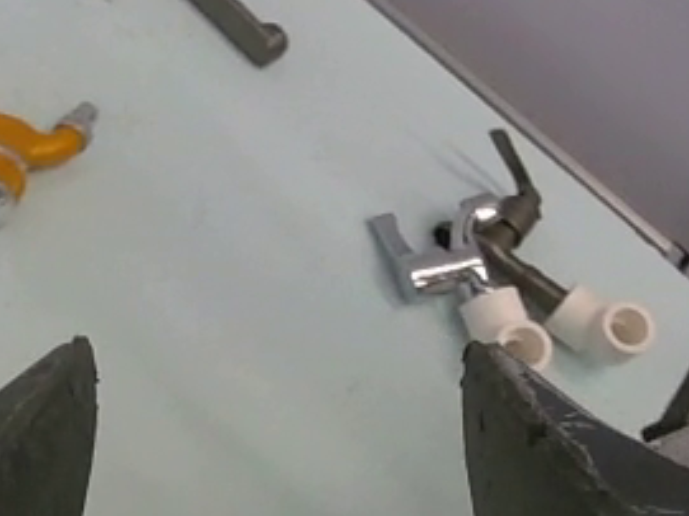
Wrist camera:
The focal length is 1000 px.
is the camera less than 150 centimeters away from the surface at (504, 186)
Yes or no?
yes
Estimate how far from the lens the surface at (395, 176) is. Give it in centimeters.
about 68.6 centimeters
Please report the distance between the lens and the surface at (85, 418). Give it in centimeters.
about 14.5 centimeters
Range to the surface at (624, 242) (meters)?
about 0.743 meters
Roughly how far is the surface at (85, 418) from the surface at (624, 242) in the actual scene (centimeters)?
about 64.7 centimeters
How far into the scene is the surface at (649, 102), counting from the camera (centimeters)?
about 77.0 centimeters
